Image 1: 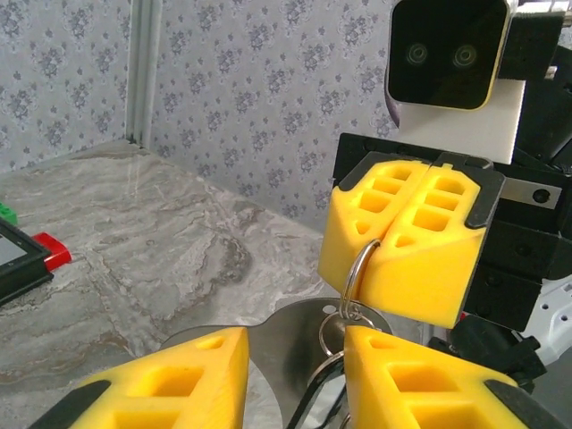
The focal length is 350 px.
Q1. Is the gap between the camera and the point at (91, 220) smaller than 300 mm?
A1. No.

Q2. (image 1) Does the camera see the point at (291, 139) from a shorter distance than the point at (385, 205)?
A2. No.

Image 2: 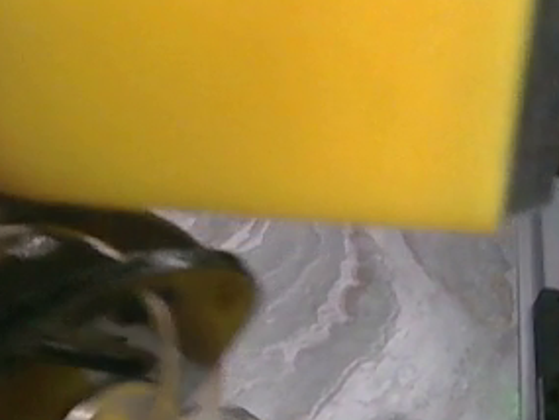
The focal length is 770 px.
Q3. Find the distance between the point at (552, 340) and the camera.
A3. 477 mm.

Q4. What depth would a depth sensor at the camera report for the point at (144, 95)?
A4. 42 mm.

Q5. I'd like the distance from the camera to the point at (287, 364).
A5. 439 mm.

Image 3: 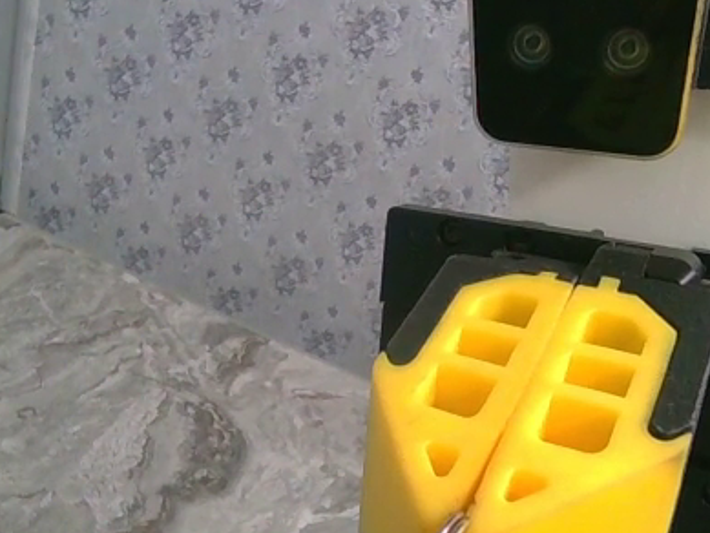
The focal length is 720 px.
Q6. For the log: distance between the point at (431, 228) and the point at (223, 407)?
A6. 464 mm.

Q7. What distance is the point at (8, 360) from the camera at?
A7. 561 mm.

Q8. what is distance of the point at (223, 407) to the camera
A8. 592 mm.

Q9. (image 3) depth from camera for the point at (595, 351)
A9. 116 mm.

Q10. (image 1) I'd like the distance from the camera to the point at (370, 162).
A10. 143 mm.

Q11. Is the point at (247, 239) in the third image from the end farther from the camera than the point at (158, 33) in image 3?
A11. No.

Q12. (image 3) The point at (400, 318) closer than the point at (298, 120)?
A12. Yes.

